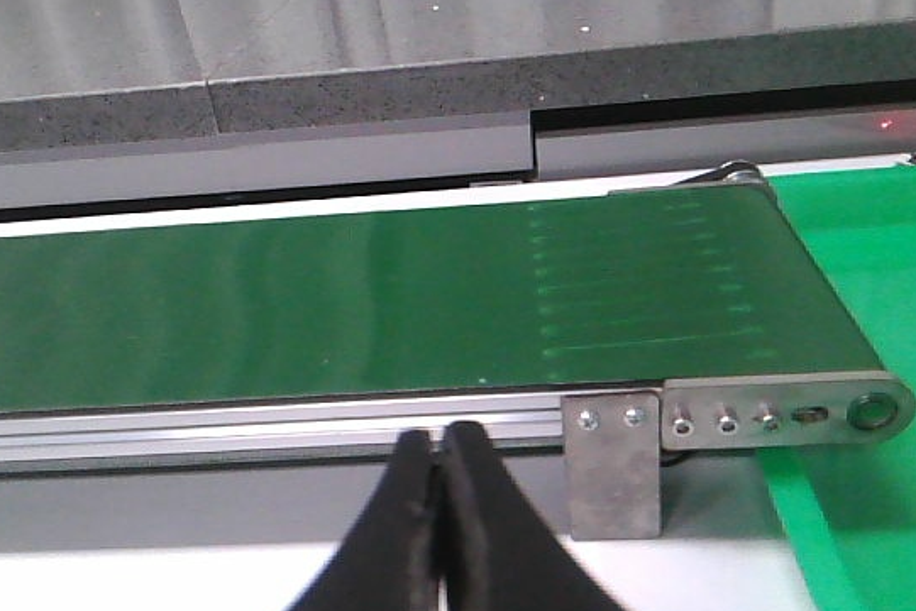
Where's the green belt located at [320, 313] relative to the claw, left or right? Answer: Left.
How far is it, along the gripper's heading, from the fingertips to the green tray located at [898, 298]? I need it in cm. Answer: 30.0 centimetres.
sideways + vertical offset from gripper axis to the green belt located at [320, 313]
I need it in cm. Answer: 5.2 centimetres to the left; 7.2 centimetres down.
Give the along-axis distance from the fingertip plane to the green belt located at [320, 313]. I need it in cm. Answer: 22.0 centimetres.
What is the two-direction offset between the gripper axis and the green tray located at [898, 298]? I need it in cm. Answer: 23.3 centimetres to the right; 9.8 centimetres down.
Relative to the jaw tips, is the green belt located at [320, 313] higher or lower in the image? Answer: Higher.
